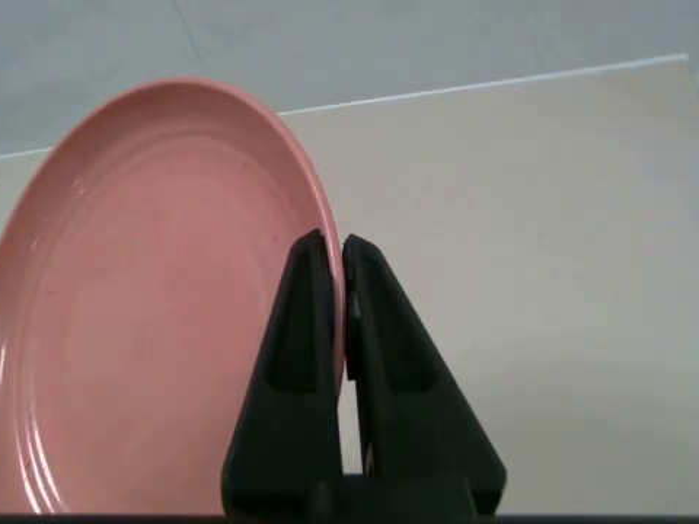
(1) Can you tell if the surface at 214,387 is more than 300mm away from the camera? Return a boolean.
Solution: false
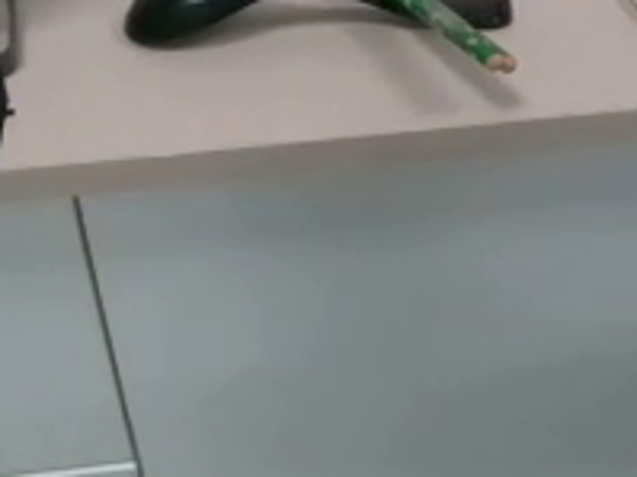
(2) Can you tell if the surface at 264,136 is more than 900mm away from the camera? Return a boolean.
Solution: false
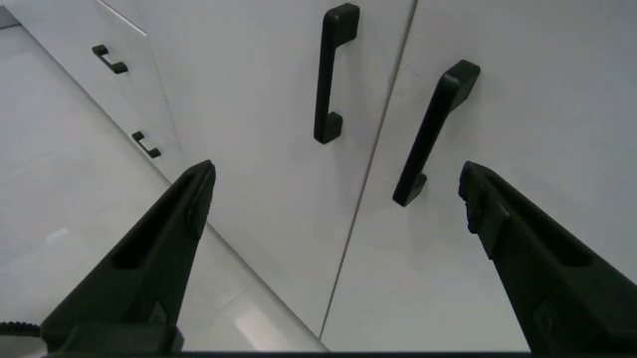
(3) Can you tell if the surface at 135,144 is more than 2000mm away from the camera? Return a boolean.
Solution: false
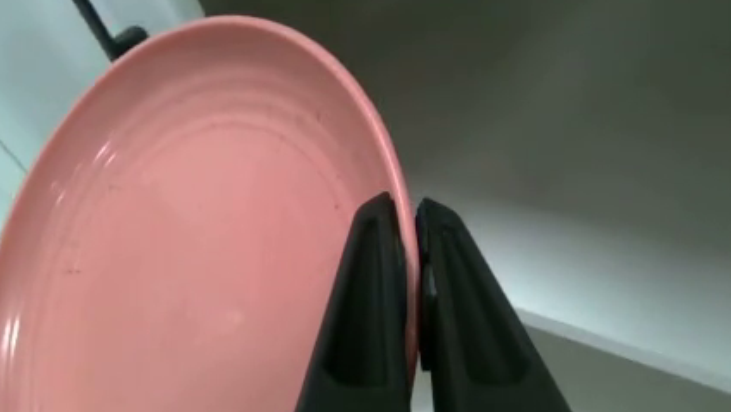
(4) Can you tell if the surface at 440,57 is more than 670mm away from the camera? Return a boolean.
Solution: false
